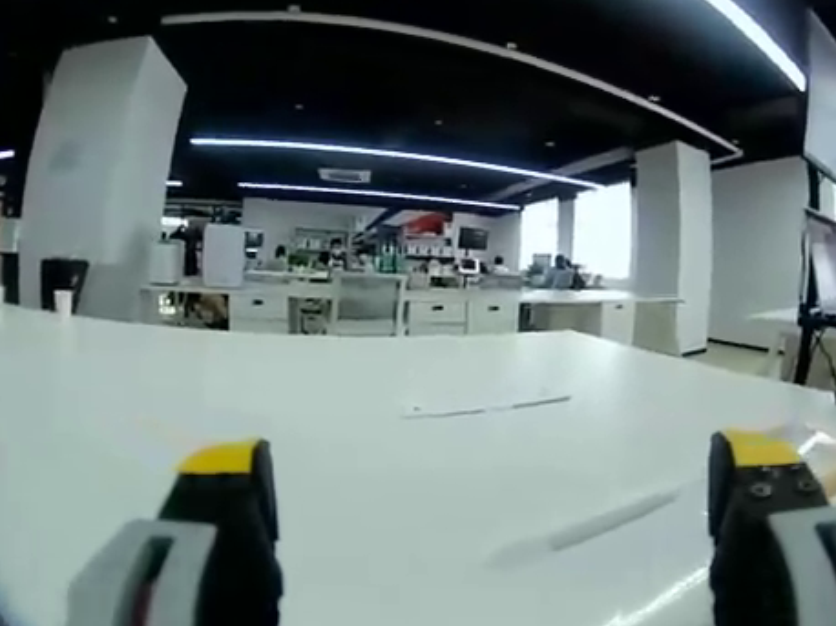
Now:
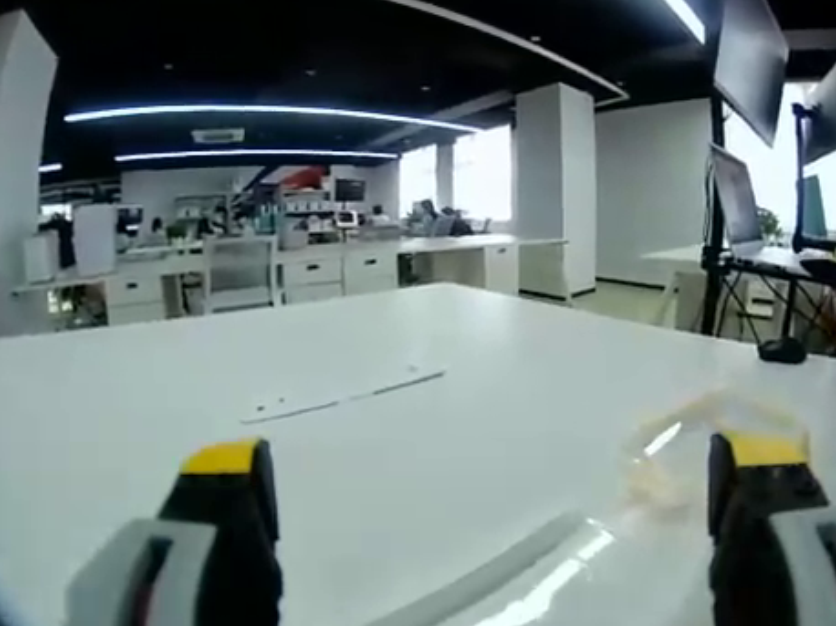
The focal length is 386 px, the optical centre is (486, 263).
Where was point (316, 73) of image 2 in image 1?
[442, 124]
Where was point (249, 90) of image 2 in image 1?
[377, 135]
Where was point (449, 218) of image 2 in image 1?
[569, 271]
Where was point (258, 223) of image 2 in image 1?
[378, 261]
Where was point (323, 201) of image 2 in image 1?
[445, 247]
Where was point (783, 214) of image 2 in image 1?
out of view
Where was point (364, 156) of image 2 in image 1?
[486, 206]
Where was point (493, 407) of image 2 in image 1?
[607, 424]
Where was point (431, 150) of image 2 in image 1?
[553, 204]
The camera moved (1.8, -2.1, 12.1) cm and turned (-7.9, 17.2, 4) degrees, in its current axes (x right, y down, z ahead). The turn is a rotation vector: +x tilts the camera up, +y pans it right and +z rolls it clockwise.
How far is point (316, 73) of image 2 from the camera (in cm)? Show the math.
Match in image 1: (442, 124)
Lens distortion: too large to triangulate
Depth ≈ 346.3 cm
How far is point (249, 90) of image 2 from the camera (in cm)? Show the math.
Match in image 1: (377, 135)
Lens distortion: too large to triangulate
Depth ≈ 341.6 cm
